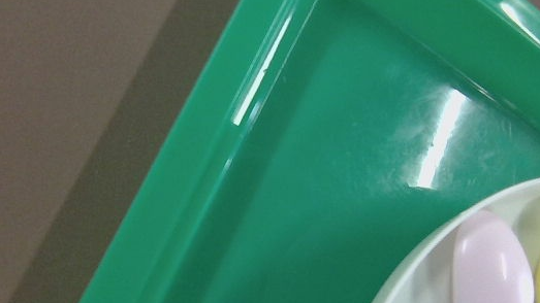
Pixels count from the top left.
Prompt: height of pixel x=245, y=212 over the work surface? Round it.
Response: It's 0 centimetres up.

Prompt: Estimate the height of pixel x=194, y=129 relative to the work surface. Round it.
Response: It's 3 centimetres up.

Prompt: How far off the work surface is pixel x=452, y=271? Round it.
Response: Its height is 3 centimetres.

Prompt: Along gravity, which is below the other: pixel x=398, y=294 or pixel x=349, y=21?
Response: Pixel x=349, y=21 is lower.

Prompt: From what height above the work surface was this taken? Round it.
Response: It's 18 centimetres up.

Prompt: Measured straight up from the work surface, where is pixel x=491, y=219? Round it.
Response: It's 4 centimetres up.

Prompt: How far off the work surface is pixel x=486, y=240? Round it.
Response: Its height is 4 centimetres.

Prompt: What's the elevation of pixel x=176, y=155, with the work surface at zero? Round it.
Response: It's 3 centimetres up.

